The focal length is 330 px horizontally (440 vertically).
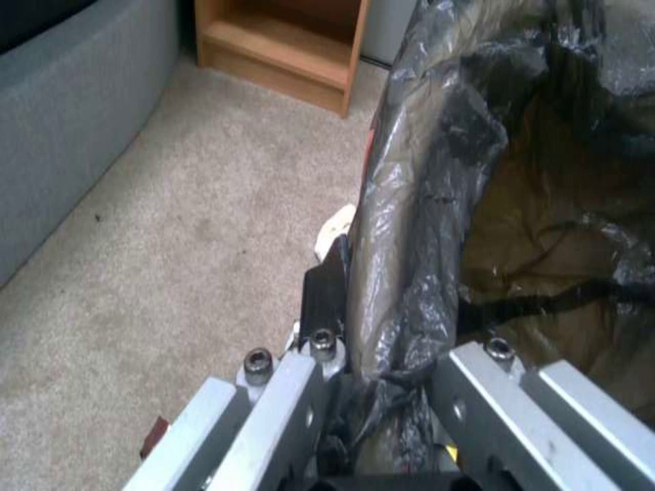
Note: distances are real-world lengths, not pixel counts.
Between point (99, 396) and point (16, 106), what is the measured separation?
275mm

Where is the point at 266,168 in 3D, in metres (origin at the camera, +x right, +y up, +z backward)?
(-0.119, 0.121, -0.677)

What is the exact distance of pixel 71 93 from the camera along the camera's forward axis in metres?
0.466

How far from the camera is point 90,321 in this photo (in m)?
0.443

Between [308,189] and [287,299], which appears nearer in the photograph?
[287,299]

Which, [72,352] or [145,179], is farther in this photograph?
[145,179]

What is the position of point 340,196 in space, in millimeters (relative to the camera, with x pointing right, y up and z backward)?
(29, 78, -668)

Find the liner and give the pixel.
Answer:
(423,205)

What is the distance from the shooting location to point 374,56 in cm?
105.6

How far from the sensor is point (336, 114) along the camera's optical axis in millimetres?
840

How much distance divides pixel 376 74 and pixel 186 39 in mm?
544

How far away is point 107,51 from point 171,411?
422 millimetres

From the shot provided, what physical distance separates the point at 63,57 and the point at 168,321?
0.973 ft

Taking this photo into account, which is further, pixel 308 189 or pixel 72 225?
pixel 308 189

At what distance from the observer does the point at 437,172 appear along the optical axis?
0.123 meters

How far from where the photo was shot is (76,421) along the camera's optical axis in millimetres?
382

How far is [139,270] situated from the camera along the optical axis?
1.640 ft

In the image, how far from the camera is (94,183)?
560mm
